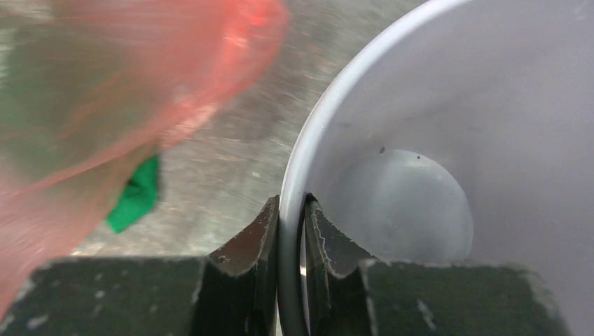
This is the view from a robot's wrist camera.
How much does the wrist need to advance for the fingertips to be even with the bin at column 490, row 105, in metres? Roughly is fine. 0.07 m forward.
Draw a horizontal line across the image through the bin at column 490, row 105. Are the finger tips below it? Yes.
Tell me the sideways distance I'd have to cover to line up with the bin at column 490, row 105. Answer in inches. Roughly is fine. Approximately 5 in right.
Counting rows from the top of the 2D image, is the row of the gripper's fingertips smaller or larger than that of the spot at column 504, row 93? The row number is larger for the gripper's fingertips.
